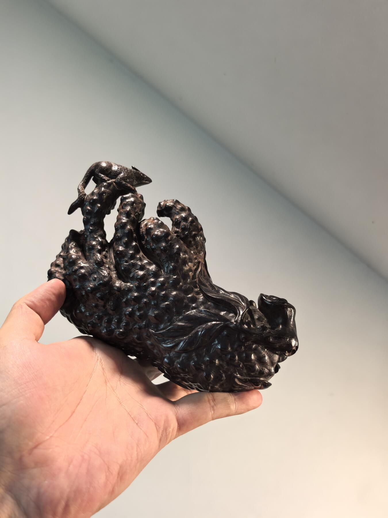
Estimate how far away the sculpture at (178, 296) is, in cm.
28.0
